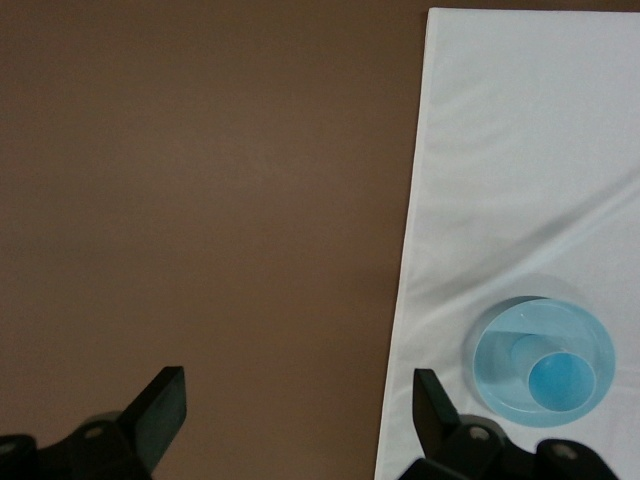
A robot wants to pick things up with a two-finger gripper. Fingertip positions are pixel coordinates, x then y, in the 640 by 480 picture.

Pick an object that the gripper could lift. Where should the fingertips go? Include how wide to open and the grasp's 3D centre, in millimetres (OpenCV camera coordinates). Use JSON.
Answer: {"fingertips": [[503, 376], [564, 338]], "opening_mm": 87, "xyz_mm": [264, 142, 483]}

